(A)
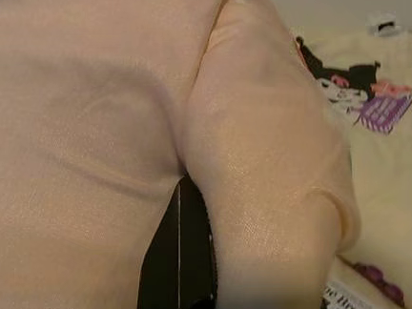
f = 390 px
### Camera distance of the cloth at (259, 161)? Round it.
About 8 centimetres from the camera.

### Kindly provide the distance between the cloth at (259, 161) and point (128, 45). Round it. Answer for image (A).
Approximately 6 centimetres.

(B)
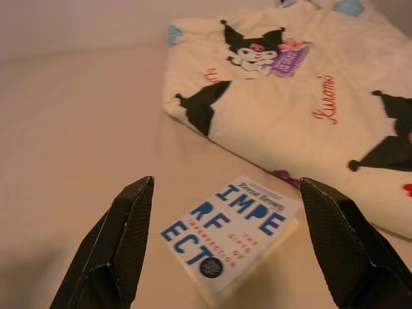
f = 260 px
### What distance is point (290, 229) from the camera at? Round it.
It's roughly 43 centimetres from the lens.

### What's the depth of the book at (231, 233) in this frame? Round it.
It's 40 centimetres away.

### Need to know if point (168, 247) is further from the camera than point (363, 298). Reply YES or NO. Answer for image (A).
NO.

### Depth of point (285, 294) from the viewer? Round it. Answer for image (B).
The depth is 37 centimetres.

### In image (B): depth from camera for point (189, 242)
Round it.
Its depth is about 40 centimetres.

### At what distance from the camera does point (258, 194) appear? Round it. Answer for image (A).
It's roughly 8 centimetres from the lens.

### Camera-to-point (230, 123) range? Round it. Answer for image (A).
About 9 centimetres.

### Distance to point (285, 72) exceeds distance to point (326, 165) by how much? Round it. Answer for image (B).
The gap is 21 centimetres.

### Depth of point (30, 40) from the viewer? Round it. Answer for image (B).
Point (30, 40) sits about 88 centimetres away.

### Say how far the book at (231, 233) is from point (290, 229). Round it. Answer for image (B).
Estimated: 10 centimetres.

